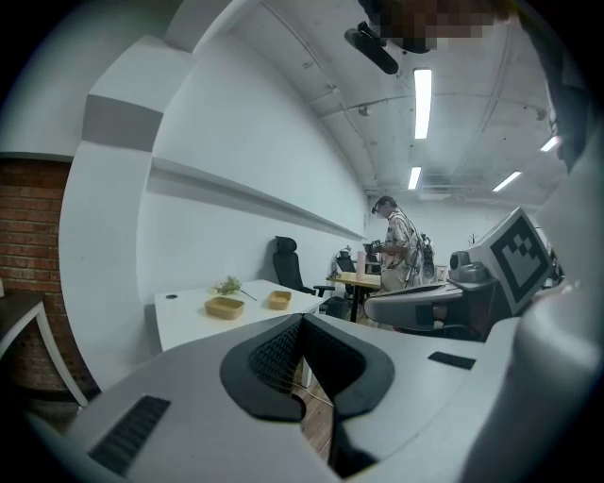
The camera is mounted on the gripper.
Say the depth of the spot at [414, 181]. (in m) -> I'd estimate 2.800 metres.
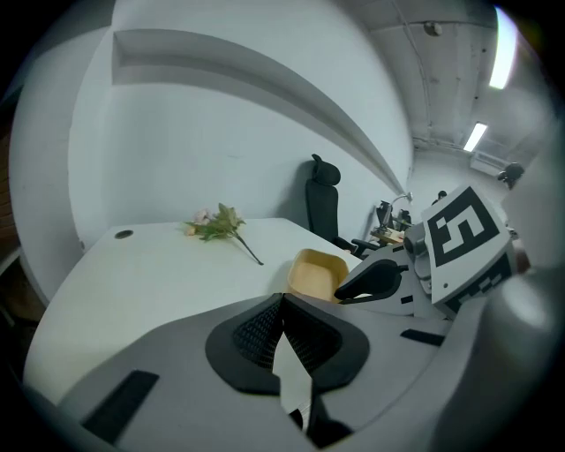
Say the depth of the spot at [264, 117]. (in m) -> I'd estimate 0.558 metres.
